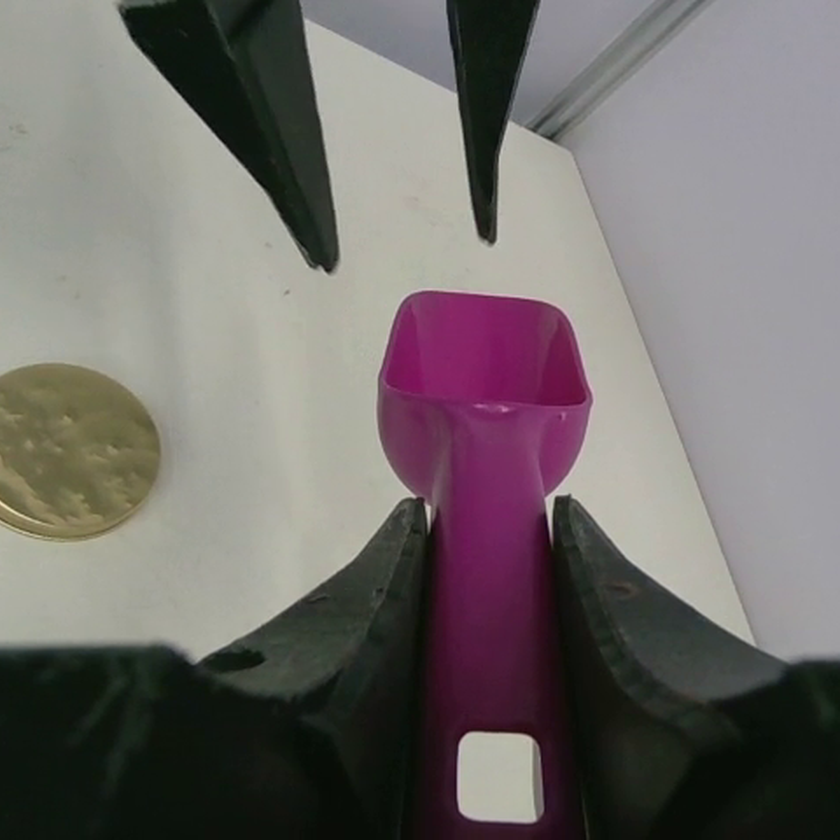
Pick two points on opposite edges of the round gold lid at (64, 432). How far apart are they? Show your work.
Physical size ≈ 8.2 cm
Edges: (17, 528), (95, 372)
Size in pixels = √((95 - 17)² + (528 - 372)²) = 174 px
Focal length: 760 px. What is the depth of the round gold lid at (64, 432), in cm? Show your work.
Depth = focal length · physical size / size in pixels = 760 · 8.2 / 174 = 35.8 cm
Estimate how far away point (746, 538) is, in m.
0.716
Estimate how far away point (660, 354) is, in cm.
79.8
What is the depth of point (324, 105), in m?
0.599
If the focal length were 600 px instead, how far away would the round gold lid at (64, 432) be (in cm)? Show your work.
Depth = focal length · physical size / size in pixels = 600 · 8.2 / 174 = 28.3 cm
